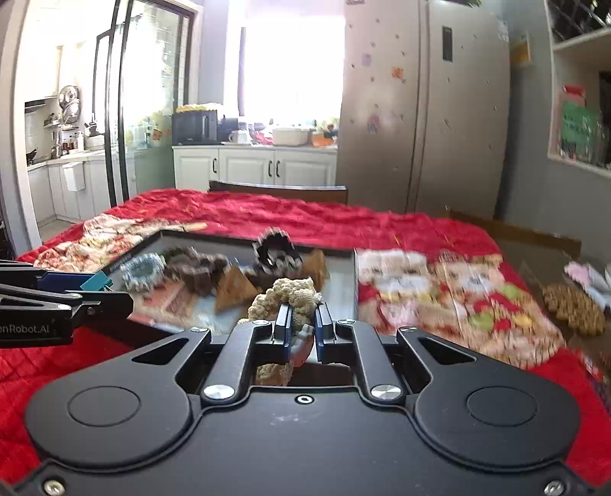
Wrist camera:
Is it the fridge near column 424, row 114 or the cream scrunchie near column 290, row 293 that's closer to the camera?

the cream scrunchie

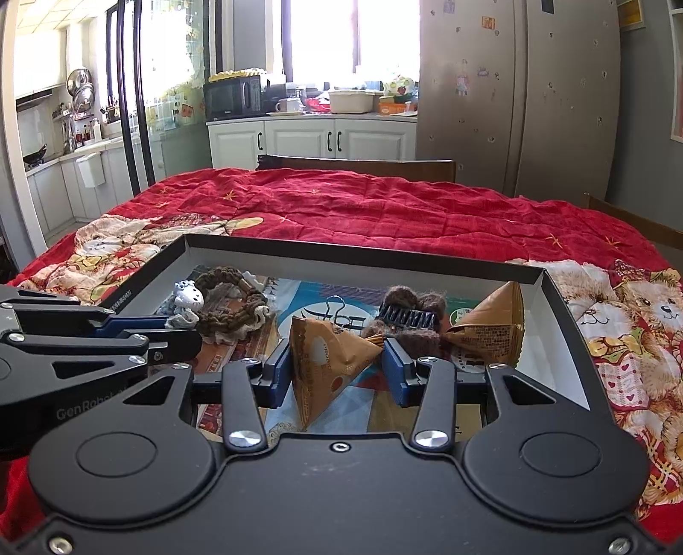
Is it the orange pyramid snack packet near column 329, row 367 or point column 310, row 46 that's closer to the camera?

the orange pyramid snack packet near column 329, row 367

